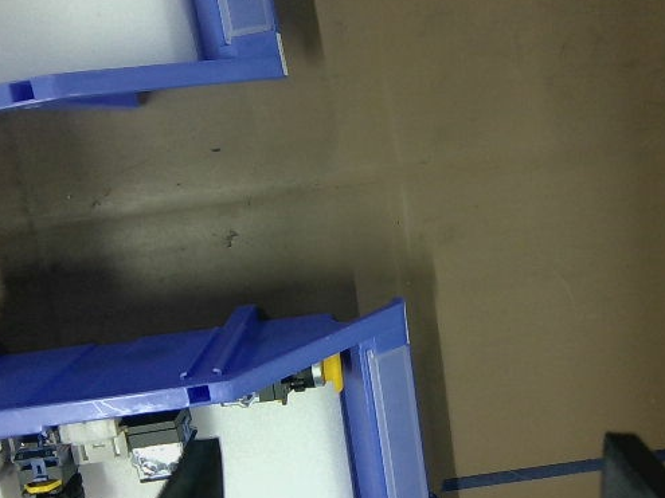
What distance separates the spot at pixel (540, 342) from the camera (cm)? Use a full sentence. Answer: Looking through the camera, the spot at pixel (540, 342) is about 44.0 cm away.
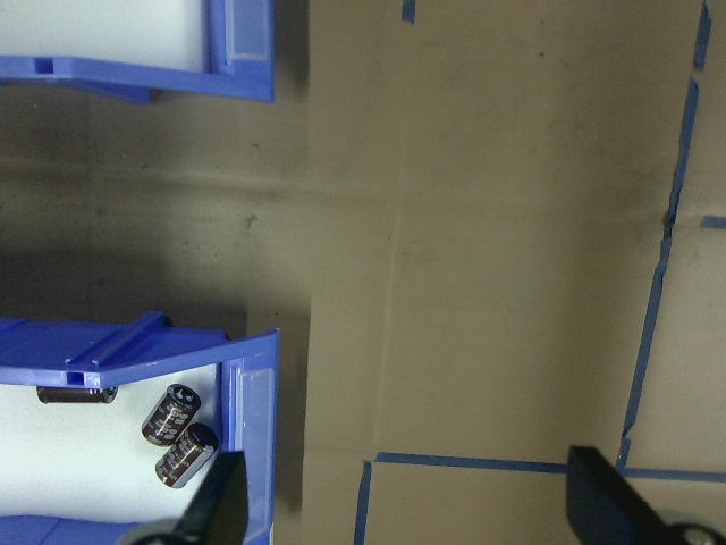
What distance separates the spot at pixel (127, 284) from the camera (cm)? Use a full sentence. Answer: Looking through the camera, the spot at pixel (127, 284) is about 44.6 cm away.
